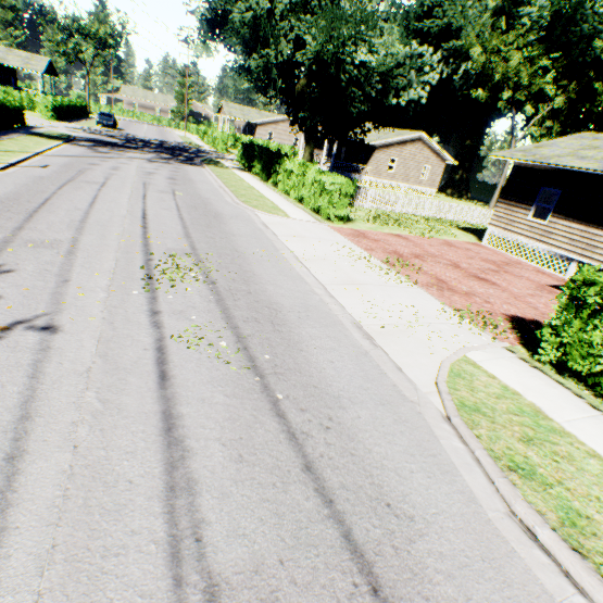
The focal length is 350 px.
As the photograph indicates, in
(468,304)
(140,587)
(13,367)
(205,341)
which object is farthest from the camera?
(468,304)

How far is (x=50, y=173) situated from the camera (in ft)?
48.6

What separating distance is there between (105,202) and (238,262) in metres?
6.27

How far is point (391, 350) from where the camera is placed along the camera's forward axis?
21.3ft

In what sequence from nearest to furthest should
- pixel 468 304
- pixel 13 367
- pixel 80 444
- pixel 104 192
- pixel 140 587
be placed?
pixel 140 587, pixel 80 444, pixel 13 367, pixel 468 304, pixel 104 192

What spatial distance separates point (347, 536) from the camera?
3210mm

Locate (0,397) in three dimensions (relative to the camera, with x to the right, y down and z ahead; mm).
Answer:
(-3347, 1070, 3977)

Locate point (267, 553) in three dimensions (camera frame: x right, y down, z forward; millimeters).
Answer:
(-285, 2172, 2968)

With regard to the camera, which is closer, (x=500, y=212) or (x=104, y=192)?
(x=104, y=192)

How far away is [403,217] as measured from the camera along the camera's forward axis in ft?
75.1

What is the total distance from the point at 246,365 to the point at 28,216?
8243 millimetres

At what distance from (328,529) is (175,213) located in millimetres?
11810

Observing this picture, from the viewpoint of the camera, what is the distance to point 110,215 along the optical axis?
36.0ft

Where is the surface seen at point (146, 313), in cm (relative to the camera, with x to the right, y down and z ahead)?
(-270, 21, 615)

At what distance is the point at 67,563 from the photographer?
2.68 meters

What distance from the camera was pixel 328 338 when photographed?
6506 mm

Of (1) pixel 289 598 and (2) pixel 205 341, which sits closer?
(1) pixel 289 598

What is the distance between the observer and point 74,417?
12.8ft

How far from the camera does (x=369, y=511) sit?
348 centimetres

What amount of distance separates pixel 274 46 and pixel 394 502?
19.5 m

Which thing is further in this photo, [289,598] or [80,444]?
[80,444]

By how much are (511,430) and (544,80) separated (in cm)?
4360

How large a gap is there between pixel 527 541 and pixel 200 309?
5786 millimetres
